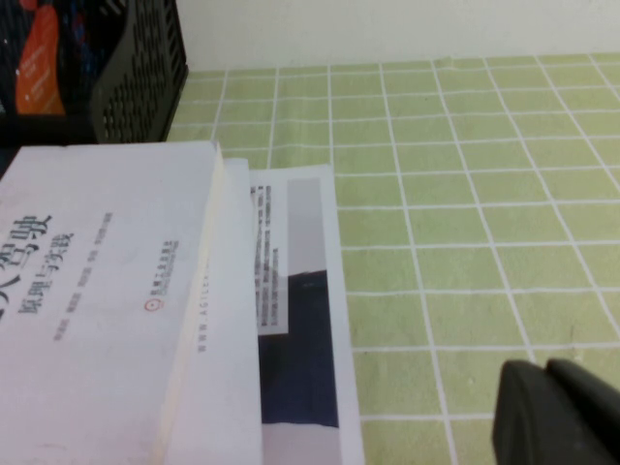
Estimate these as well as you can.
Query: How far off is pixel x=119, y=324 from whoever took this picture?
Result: 21.2 cm
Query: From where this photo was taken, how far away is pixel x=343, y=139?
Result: 46.0 cm
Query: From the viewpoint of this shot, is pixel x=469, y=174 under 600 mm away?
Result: Yes
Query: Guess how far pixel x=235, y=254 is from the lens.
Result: 26.0 cm
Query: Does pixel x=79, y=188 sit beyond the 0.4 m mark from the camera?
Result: No
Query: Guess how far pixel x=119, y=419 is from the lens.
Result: 18.2 cm
